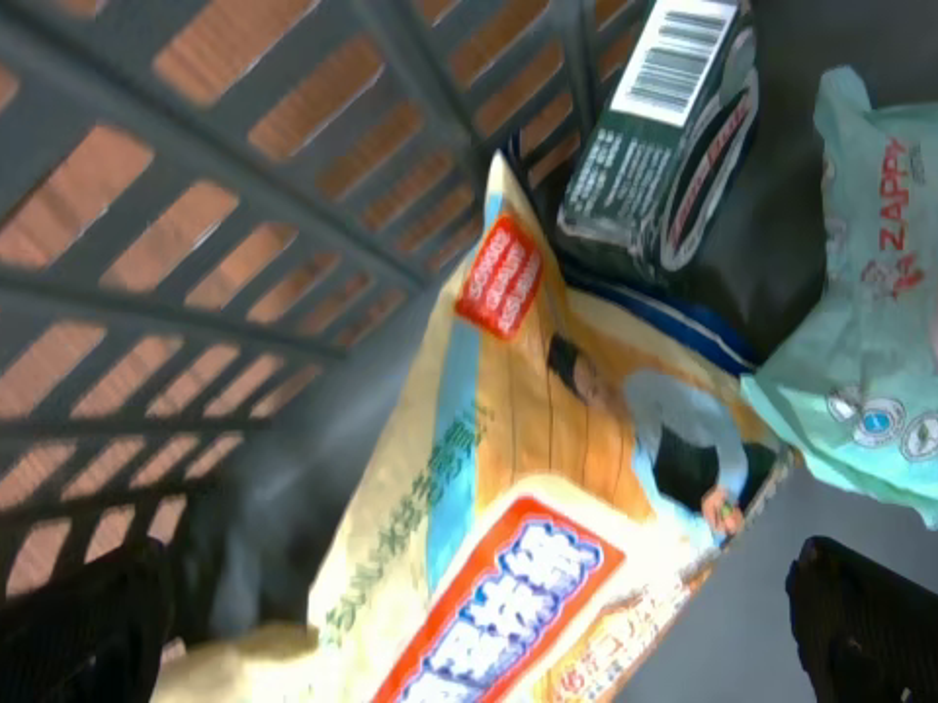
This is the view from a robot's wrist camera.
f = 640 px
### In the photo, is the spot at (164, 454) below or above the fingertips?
Above.

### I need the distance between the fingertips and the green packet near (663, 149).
Roughly 11.2 cm.

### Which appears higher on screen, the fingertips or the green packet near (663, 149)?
The green packet near (663, 149).

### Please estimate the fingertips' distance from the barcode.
Roughly 12.7 cm.

